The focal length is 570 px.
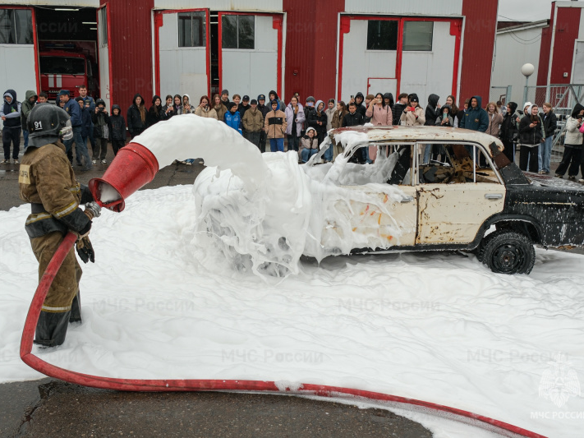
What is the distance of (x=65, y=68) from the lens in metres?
18.8

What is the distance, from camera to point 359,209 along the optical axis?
19.9ft

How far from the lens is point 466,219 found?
6.20 metres

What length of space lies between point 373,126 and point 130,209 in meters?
3.81

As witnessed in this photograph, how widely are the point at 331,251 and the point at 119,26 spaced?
46.2 ft

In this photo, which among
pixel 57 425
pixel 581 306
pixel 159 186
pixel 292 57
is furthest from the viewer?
pixel 292 57

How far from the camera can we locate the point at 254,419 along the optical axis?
11.9 ft

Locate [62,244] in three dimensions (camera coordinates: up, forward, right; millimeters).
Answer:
(-175, 3908, -1573)

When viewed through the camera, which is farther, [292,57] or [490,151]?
[292,57]

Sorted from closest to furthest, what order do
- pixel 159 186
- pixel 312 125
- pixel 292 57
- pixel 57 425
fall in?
1. pixel 57 425
2. pixel 159 186
3. pixel 312 125
4. pixel 292 57

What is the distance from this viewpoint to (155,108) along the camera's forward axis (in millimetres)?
14007

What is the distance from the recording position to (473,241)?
6.28 meters

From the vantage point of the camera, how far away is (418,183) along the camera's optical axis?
20.3 ft

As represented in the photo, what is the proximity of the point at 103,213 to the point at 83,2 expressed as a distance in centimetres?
1220

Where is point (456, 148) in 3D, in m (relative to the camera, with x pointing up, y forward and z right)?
(0.87, 7.03, 2.03)

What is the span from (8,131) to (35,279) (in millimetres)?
8873

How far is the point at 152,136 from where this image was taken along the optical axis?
442 centimetres

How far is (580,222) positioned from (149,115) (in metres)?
10.5

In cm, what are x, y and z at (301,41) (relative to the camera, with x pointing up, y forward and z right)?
(558, 1787, 29)

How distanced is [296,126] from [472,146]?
8.14m

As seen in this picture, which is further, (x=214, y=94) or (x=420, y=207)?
(x=214, y=94)

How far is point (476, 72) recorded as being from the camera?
59.5ft
